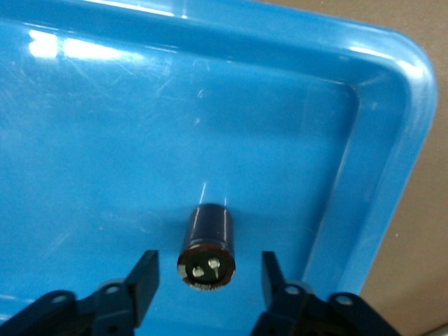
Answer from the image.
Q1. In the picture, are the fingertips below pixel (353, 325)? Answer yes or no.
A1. No.

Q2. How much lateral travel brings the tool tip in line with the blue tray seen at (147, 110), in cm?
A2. 4 centimetres left or so.

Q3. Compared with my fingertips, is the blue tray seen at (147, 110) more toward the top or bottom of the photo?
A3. The blue tray seen at (147, 110) is nearer the top of the photo than the fingertips.

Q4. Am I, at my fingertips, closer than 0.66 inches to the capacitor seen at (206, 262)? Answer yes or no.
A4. No

